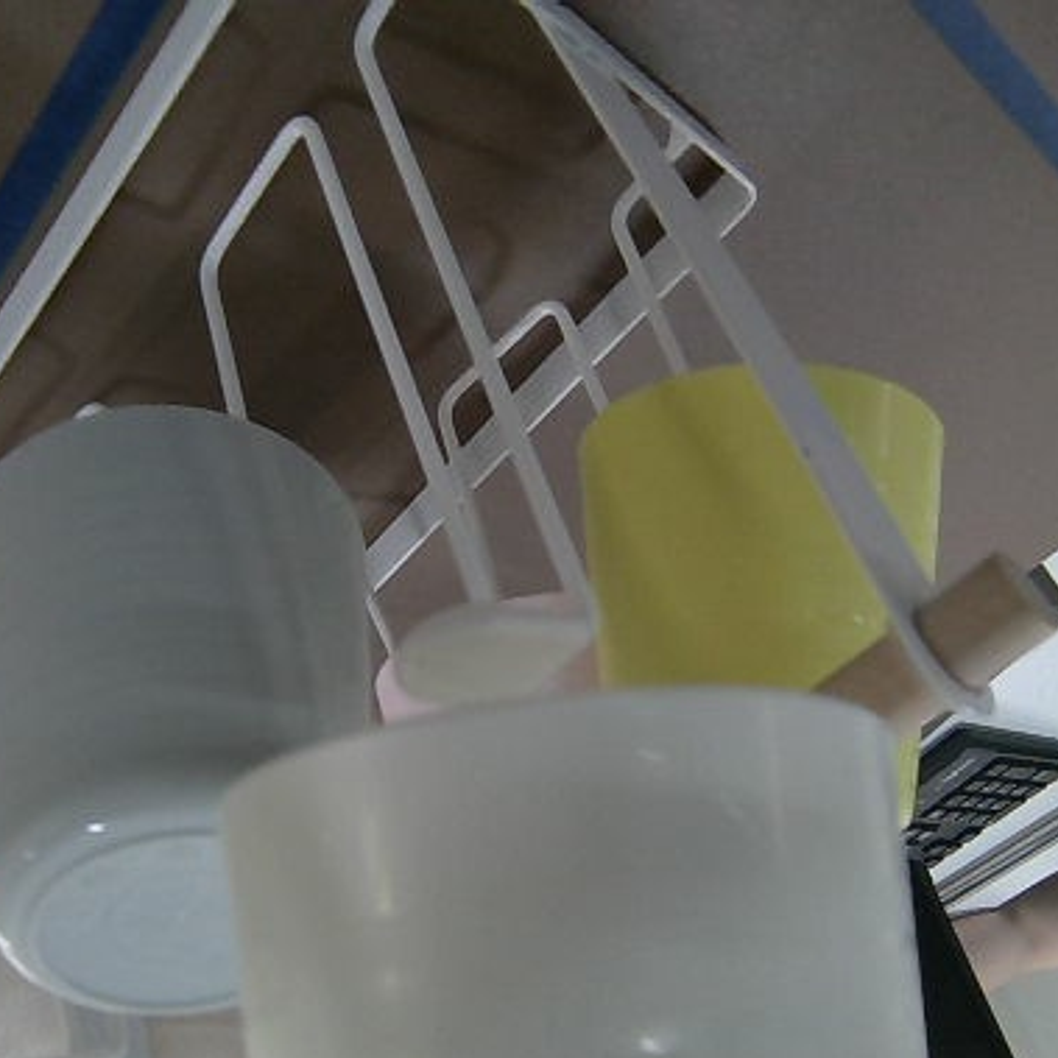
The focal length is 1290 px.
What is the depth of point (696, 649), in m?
0.236
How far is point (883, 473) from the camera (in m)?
0.240
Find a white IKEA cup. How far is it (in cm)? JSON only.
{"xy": [157, 559], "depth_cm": 20.0}
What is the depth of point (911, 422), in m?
0.245
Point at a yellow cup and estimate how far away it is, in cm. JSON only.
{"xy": [729, 579], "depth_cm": 23.4}
